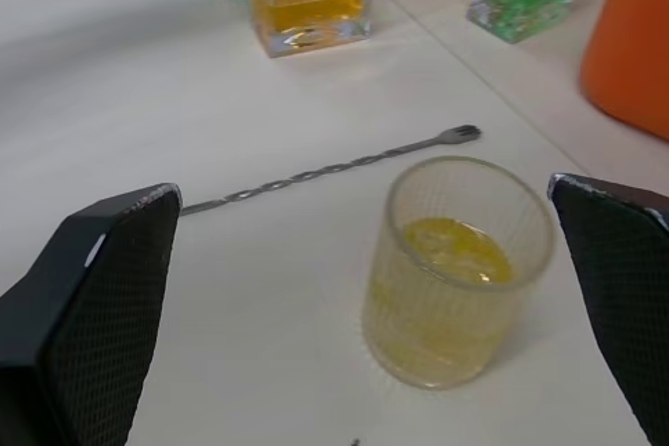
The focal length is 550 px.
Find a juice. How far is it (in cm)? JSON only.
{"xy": [432, 330], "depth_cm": 22.8}
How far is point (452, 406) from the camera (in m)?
0.255
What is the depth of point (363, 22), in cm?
45.7
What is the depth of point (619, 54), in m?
0.371
